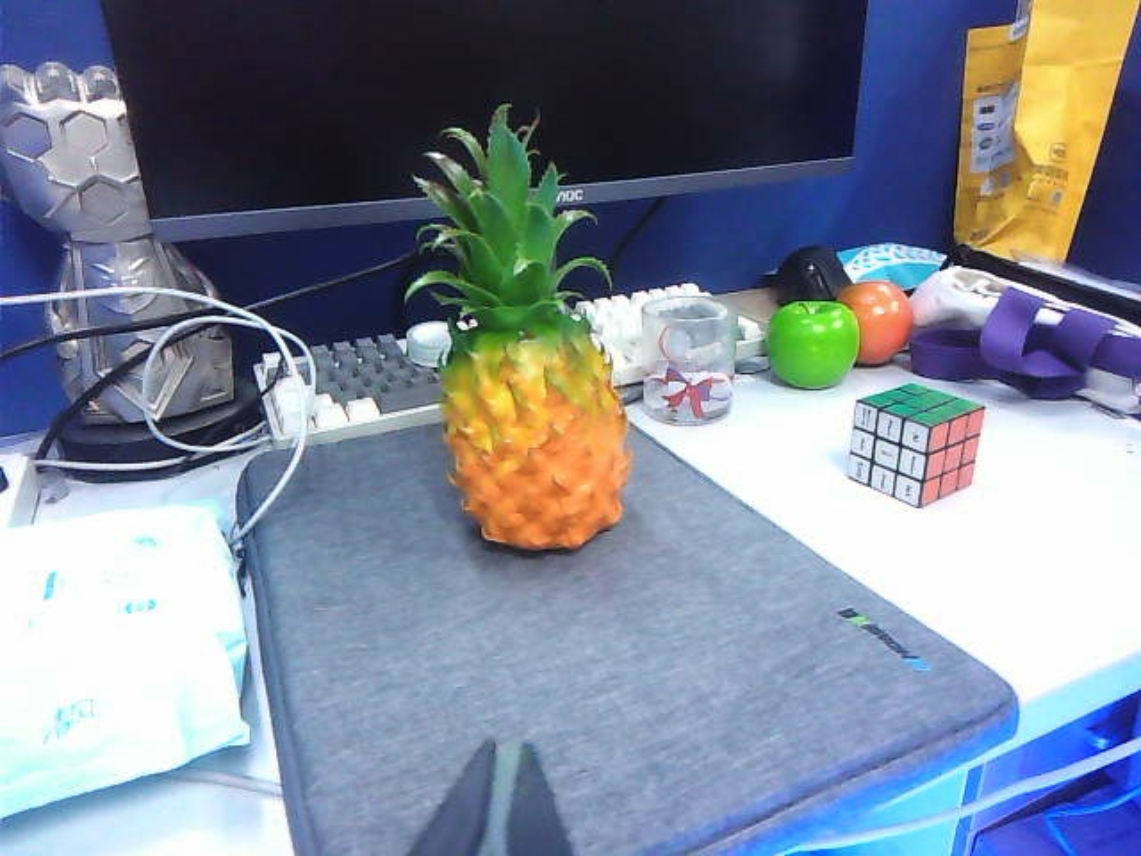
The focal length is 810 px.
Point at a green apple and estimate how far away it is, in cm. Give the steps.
Pixel: (813, 334)
Opposite edges: (767, 345), (858, 345)
Apparent size = 858 − 767 = 91 px
Actual size ≈ 7.7 cm
Distance from the camera = focal length × actual size / apparent size = 810 × 7.7 / 91 = 68.5 cm
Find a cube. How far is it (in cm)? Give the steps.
Pixel: (913, 450)
Opposite edges: (852, 434), (975, 455)
Apparent size = √((975 − 852)² + (455 − 434)²) = 125 px
Actual size ≈ 7.9 cm
Distance from the camera = focal length × actual size / apparent size = 810 × 7.9 / 125 = 51.2 cm
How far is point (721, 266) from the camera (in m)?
0.91
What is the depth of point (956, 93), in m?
0.96
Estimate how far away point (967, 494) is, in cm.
53.5
